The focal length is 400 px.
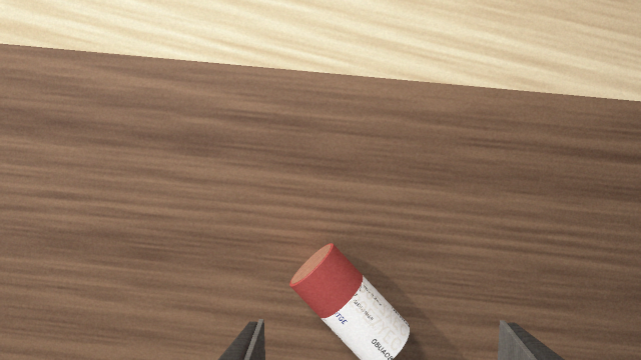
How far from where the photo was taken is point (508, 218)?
0.597 feet

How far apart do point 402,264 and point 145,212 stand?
0.402 feet

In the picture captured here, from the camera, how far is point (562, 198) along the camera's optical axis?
7.08 inches

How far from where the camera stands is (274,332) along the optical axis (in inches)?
7.64

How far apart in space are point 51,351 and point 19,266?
0.046 meters

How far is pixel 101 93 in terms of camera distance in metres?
0.183

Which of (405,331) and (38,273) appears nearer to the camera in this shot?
(405,331)

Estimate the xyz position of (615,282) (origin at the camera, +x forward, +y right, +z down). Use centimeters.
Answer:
(18.4, 13.5, 4.7)

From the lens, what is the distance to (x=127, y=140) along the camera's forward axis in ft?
0.608

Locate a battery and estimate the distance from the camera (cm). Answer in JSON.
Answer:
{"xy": [351, 305], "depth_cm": 16.4}

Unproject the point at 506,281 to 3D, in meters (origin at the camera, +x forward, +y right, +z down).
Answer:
(0.186, 0.086, 0.047)

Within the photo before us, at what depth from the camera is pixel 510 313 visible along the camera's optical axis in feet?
0.616

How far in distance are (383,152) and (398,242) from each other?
4.2cm

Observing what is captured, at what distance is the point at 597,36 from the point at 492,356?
151 mm

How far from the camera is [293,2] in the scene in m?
0.175

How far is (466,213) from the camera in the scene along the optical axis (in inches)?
7.19

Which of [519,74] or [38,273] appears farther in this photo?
[38,273]
